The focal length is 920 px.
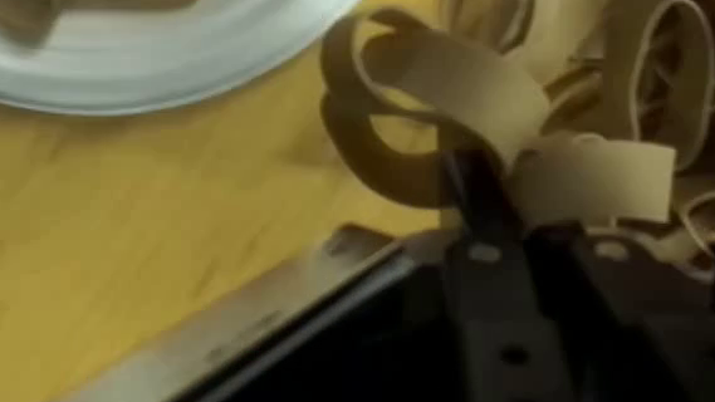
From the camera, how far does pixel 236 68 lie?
249 mm

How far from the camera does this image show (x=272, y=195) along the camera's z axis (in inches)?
10.96

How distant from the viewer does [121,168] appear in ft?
0.88

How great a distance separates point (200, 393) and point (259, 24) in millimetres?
160

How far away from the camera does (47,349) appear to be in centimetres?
29.9

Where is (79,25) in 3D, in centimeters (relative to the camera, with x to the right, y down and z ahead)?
(-7.4, -4.7, 24.1)

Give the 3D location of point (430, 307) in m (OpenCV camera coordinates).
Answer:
(0.010, 0.014, 0.126)

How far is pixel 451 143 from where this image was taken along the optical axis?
163 mm

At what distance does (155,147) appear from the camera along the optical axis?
10.48 inches

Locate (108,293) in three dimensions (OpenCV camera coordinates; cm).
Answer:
(-7.8, 2.9, 29.1)

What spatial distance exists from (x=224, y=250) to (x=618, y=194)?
165 millimetres

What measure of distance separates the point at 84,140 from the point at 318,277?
0.16m

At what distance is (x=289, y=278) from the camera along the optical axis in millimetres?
123

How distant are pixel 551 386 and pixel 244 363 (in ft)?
0.11

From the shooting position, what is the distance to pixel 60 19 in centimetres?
23.9

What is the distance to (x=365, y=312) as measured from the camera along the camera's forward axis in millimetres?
115
